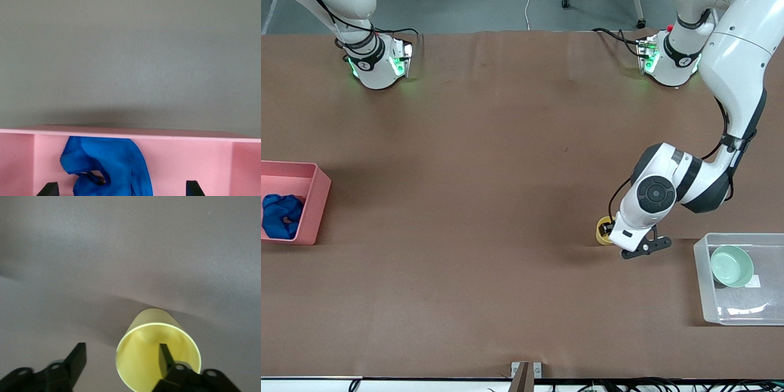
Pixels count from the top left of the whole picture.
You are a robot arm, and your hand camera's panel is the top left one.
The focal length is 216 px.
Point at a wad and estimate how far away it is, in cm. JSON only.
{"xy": [109, 192], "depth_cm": 29.3}
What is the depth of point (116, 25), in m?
0.32
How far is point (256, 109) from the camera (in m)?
0.33
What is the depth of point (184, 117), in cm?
32.7
